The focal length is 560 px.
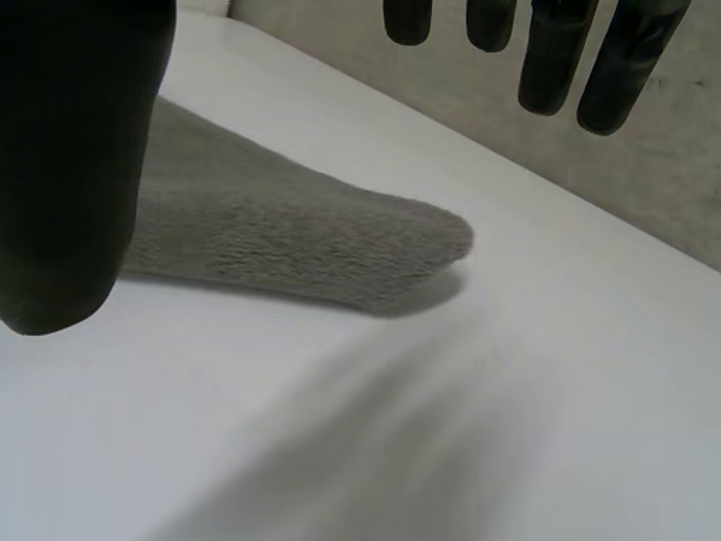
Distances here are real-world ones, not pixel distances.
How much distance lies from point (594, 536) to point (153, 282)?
247mm

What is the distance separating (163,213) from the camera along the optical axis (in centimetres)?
29.8

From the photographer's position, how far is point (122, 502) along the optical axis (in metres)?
0.202

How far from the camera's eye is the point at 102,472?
0.684 ft

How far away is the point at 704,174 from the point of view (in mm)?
578

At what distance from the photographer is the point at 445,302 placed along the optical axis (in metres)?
0.355

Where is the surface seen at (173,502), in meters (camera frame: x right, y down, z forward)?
(-0.067, 0.083, 0.206)

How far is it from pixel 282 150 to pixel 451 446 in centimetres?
34.2

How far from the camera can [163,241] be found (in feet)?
0.981

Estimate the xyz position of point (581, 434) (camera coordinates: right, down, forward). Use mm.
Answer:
(119, 88, 297)

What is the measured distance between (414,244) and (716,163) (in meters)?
0.438

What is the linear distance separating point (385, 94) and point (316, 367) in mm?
596

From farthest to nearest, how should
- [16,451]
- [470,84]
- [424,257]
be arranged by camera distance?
[470,84] > [424,257] > [16,451]

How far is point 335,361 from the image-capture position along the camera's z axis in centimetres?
28.5

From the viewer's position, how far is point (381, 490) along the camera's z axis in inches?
9.24

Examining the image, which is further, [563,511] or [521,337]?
[521,337]

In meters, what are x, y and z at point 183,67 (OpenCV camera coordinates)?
(-0.204, -0.234, 0.639)

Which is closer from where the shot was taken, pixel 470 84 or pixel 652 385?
pixel 652 385

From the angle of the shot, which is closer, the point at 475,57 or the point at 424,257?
the point at 424,257

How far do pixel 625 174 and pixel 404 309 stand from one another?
42.4 centimetres

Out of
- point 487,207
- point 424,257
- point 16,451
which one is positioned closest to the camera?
point 16,451

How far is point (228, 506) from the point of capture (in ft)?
0.689

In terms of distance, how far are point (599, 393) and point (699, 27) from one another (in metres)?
0.437
